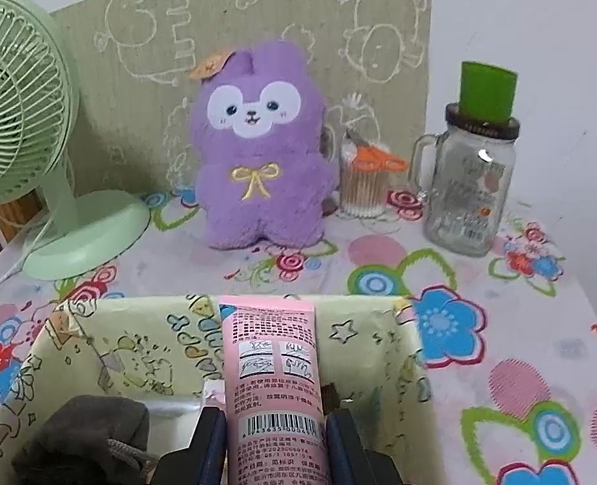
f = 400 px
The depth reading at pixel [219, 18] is 15.7 inches.
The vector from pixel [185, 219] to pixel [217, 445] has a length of 15.4 inches.
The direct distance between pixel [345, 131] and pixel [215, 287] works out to 9.7 inches.
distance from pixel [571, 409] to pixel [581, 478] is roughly 2.3 inches
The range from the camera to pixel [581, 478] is 7.2 inches.
